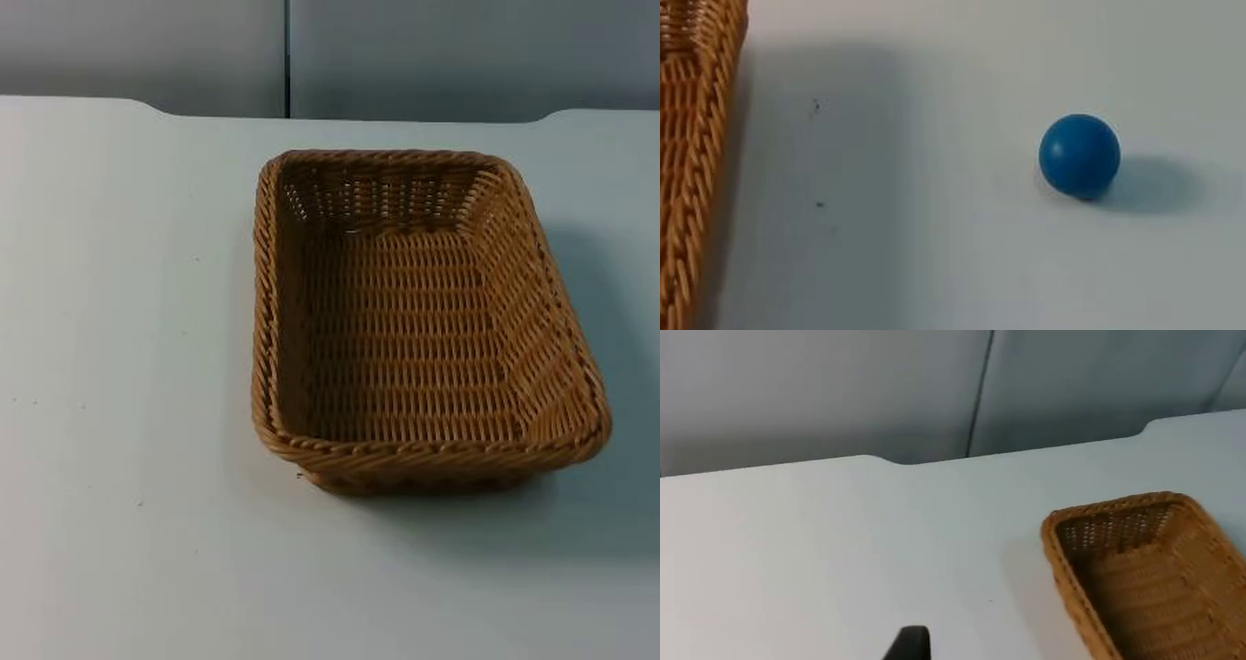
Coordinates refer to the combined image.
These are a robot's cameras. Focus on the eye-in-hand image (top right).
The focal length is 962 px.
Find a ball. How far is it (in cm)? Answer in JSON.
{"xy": [1077, 152], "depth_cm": 46.7}
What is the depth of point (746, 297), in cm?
45.2
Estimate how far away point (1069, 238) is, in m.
0.477
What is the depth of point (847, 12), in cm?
58.6
